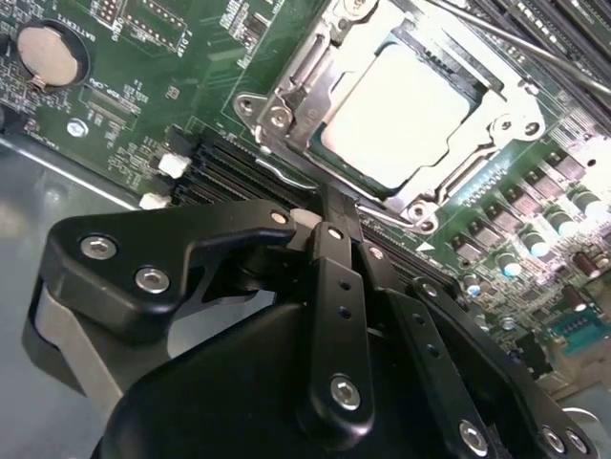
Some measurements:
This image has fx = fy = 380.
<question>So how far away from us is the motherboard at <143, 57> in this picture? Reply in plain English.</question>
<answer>It's 137 mm away.</answer>
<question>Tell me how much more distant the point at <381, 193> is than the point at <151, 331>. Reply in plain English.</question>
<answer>93 mm behind.</answer>
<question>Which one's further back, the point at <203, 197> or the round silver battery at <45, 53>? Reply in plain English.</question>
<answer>the point at <203, 197></answer>
